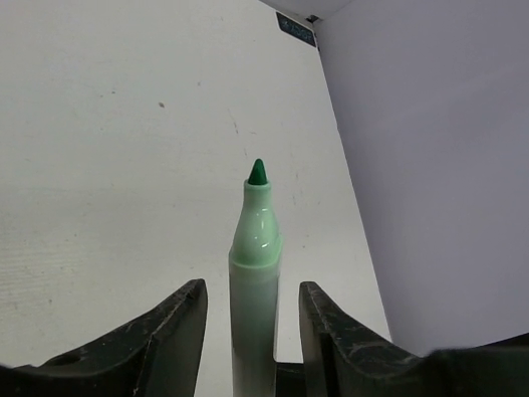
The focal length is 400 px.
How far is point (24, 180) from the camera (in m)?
0.312
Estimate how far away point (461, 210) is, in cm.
66.3
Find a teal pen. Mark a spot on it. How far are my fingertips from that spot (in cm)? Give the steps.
Where the fingertips would meet: pixel (251, 289), depth ~ 14.9 cm
Teal pen: pixel (256, 250), depth ~ 11.3 cm
Forward = object depth - fingertip depth = 11.3 - 14.9 = -3.6 cm
Right of the fingertips ~ 0.3 cm
Down from the fingertips ~ -1.5 cm
Distance = sqrt(forward**2 + right**2 + down**2) = sqrt((-3.6)**2 + 0.3**2 + (-1.5)**2) = 3.9 cm
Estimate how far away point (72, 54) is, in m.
0.364
